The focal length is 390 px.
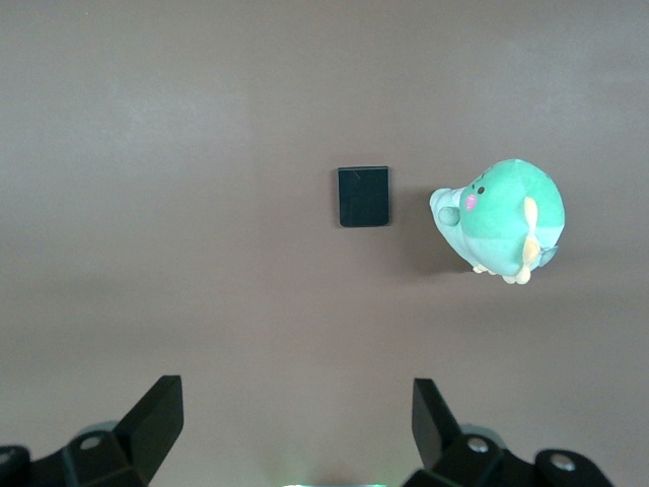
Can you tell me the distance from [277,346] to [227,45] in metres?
0.448

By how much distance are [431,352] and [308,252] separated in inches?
9.80

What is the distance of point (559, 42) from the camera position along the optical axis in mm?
523

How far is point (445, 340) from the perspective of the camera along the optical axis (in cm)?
60.9

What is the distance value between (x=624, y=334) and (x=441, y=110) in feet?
1.455

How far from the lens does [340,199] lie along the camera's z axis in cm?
56.8

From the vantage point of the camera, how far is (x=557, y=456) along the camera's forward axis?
96mm

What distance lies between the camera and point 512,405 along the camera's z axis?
2.051 ft

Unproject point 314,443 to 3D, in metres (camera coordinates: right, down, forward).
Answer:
(-0.020, 0.332, 0.651)

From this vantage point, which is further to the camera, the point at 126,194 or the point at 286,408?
the point at 286,408

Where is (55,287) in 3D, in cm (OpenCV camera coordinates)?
(-42.8, 6.7, 61.2)

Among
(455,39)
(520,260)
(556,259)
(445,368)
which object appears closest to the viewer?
(520,260)

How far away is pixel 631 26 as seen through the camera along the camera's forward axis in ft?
1.695

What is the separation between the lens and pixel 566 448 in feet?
2.087

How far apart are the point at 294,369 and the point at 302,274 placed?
15.8cm

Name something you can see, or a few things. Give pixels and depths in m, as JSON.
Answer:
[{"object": "phone", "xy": [363, 197], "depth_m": 0.566}, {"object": "plush", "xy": [502, 218], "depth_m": 0.396}]

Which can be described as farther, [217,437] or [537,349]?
[217,437]

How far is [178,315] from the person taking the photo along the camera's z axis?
61.5 cm
